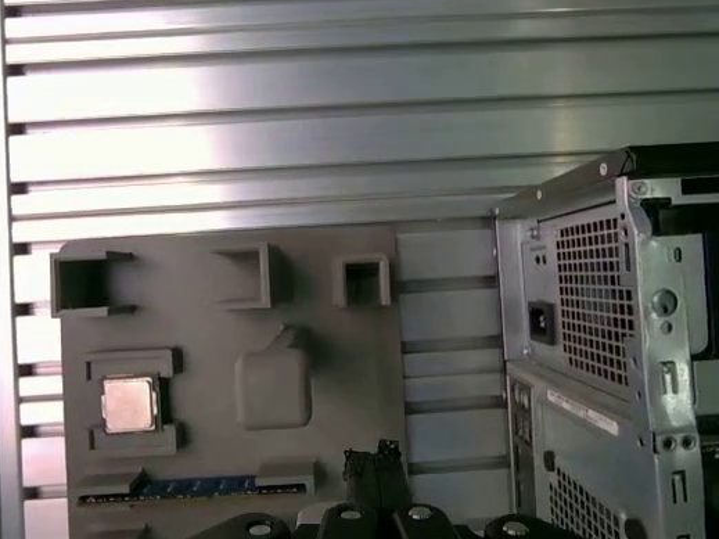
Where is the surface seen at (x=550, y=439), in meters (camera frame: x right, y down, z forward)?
(0.100, 0.089, 0.289)

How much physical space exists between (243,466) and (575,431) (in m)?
0.206

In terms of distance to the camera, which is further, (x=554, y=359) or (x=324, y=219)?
(x=324, y=219)

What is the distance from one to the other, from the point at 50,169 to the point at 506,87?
1.025 feet

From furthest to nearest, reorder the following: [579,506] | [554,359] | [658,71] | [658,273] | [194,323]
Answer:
[658,71] > [194,323] > [554,359] > [579,506] > [658,273]

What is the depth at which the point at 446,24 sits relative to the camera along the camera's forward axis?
37.2 centimetres

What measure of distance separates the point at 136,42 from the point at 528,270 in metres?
0.300

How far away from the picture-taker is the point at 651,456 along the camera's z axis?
0.648 ft

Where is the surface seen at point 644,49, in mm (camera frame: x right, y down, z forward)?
(197, -152, 379)

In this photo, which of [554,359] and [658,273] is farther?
[554,359]

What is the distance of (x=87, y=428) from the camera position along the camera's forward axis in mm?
340

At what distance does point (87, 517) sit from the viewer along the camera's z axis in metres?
0.347

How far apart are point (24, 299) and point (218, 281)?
0.430 ft

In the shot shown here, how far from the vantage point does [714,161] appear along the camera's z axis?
202mm

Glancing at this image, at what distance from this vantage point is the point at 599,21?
37.7 cm

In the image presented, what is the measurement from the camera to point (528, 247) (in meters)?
0.345

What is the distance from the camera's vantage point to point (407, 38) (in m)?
0.370

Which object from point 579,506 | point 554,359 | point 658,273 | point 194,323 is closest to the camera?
point 658,273

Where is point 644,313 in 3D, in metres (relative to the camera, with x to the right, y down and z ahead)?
(0.101, 0.016, 0.197)

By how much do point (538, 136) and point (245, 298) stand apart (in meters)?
0.224

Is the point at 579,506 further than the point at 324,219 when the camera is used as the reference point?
No

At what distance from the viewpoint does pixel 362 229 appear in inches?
14.22
